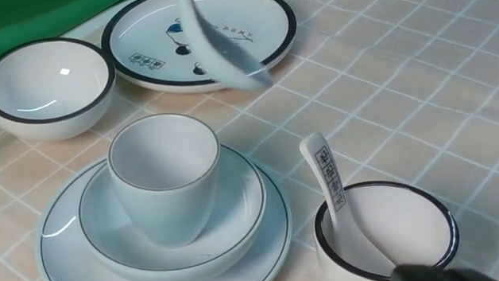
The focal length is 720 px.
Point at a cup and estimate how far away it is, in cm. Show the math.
Location: (164, 150)
Opposite edges: (164, 114), (164, 246)
Size in pixels = 246 - 114 = 132 px
Real size ≈ 9.1 cm
Depth = focal length × real size / size in pixels = 720 × 9.1 / 132 = 49.6 cm
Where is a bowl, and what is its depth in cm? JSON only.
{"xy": [48, 80], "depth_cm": 64.2}
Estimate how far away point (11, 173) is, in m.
0.60
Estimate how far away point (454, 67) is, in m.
0.64
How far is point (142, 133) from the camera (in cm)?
49.1
